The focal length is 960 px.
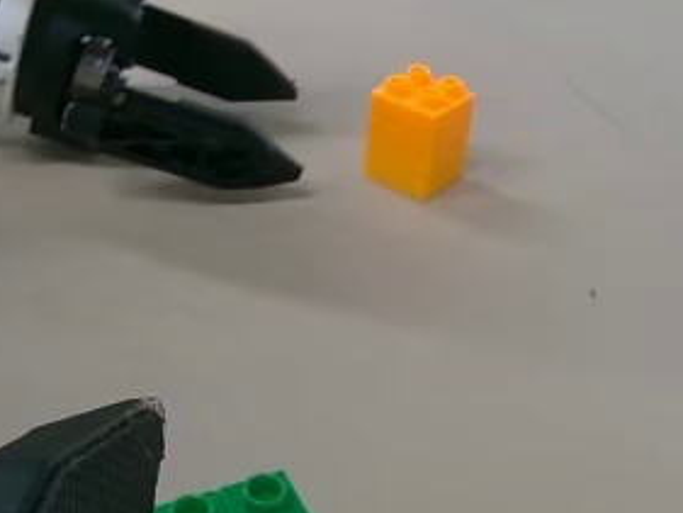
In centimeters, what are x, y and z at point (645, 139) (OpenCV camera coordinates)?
(14.3, -5.5, 44.7)

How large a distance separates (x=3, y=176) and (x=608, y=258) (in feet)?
0.748

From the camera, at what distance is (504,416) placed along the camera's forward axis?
10.92 inches

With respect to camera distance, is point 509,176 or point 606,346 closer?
point 606,346

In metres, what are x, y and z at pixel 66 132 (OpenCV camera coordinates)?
(-0.099, -0.044, 0.355)

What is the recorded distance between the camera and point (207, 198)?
36.4 cm

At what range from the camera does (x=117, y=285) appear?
1.033 feet

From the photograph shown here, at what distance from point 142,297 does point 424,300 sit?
9.3 cm

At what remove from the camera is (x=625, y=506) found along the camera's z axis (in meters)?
0.249

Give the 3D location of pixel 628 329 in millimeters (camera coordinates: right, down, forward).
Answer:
(98, 25, 321)

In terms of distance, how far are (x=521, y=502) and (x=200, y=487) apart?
8.4 cm

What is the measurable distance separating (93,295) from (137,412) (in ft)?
0.734

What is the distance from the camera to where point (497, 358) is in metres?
0.301

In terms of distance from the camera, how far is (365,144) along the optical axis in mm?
412

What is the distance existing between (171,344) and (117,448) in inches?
8.18

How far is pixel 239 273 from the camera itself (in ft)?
1.071

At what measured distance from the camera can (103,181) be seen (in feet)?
1.209

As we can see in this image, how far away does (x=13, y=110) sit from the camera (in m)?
0.354

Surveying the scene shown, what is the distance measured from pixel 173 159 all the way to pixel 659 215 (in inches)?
7.74
